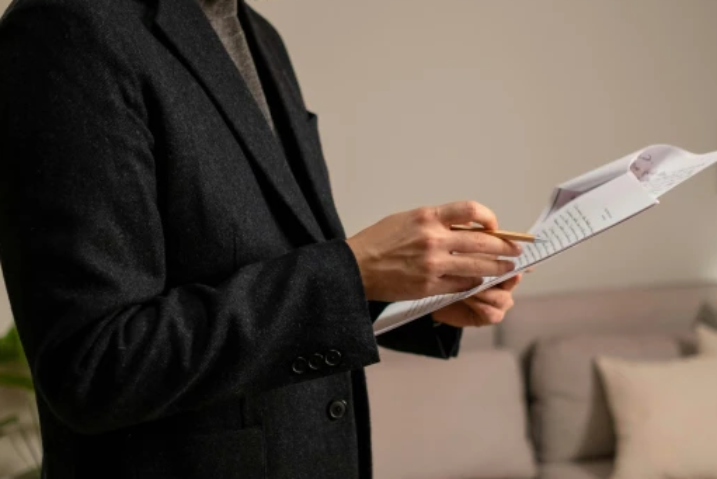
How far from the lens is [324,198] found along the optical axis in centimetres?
109

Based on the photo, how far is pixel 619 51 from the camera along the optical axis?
9.31 feet

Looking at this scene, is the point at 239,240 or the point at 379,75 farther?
the point at 379,75

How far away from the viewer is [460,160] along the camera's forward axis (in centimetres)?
273

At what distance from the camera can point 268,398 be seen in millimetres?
941

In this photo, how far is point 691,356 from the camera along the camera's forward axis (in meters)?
2.60

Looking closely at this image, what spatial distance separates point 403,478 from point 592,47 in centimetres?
147

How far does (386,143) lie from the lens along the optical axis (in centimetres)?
266

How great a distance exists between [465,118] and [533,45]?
32 cm

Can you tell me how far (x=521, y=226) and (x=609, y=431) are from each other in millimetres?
689

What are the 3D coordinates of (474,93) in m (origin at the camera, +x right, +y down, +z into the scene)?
(0.36, -0.44, 2.72)

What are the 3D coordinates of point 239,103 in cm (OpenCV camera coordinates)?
(-12, -14, 96)

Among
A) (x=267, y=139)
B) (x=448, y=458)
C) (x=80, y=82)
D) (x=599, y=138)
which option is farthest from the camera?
(x=599, y=138)

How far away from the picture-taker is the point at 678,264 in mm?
2986

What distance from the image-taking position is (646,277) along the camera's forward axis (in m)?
2.96

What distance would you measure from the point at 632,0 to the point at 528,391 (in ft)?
4.21

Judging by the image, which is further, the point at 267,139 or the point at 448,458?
the point at 448,458

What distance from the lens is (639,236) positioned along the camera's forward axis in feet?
9.65

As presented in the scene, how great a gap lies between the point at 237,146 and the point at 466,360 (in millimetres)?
1640

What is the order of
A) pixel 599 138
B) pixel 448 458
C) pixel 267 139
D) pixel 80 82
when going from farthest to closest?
pixel 599 138
pixel 448 458
pixel 267 139
pixel 80 82

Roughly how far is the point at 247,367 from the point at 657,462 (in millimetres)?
1761

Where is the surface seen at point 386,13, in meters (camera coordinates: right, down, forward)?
(0.08, -0.65, 2.60)
